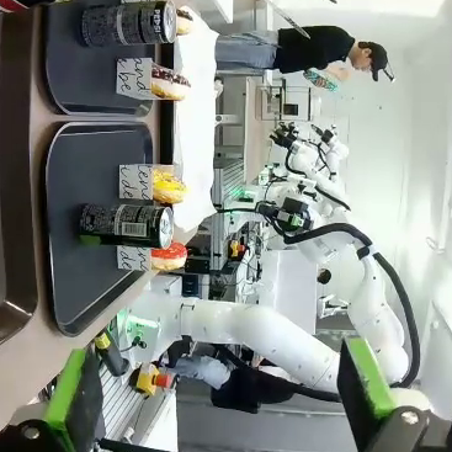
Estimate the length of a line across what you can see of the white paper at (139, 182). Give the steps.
Physical size ≈ 5.2 cm
Opposite edges: (118, 182), (152, 182)
Size in pixels = 152 − 118 = 34 px
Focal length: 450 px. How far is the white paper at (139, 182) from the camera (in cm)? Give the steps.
Depth = focal length × physical size ÷ size in pixels = 450 × 5.2 ÷ 34 = 68.8 cm
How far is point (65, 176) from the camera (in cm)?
50.7
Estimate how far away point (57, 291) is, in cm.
49.8
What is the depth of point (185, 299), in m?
1.135
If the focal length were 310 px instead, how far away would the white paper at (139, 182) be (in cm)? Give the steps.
Depth = focal length × physical size ÷ size in pixels = 310 × 5.2 ÷ 34 = 47.4 cm
